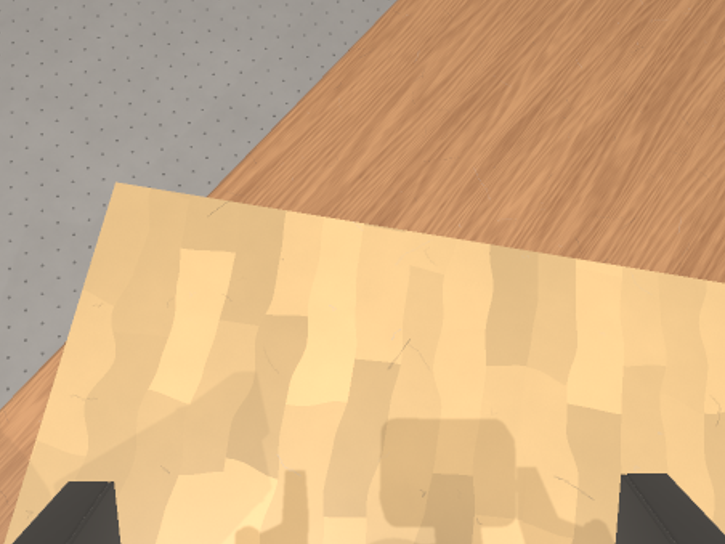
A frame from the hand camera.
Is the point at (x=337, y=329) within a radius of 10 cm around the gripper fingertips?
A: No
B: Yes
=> A
